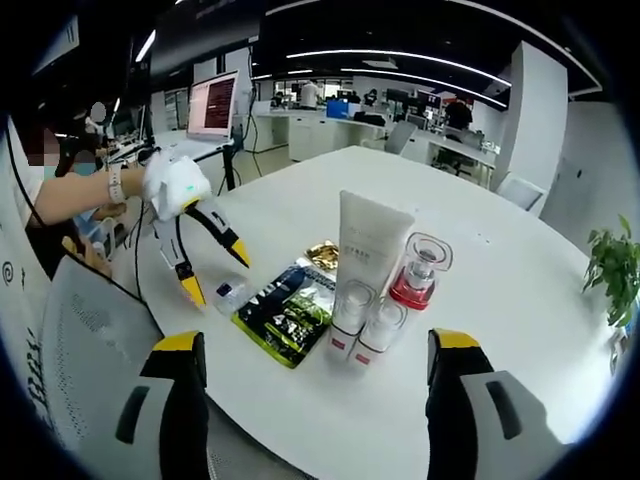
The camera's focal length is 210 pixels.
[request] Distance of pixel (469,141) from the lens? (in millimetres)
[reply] approx. 2505 mm
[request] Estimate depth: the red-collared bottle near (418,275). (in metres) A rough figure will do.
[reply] approx. 0.15 m
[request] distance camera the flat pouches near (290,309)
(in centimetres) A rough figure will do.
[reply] approx. 28 cm
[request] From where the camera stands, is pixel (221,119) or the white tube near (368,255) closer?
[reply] the white tube near (368,255)
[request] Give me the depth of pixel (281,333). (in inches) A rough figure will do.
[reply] approx. 10 in
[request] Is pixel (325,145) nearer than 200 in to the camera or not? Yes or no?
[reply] yes
